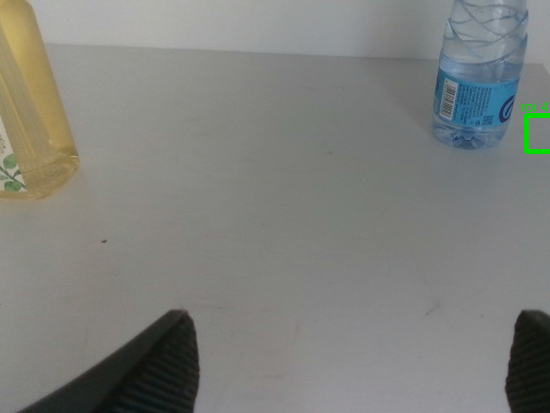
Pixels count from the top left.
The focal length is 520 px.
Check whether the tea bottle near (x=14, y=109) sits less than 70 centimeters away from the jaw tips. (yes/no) Yes.
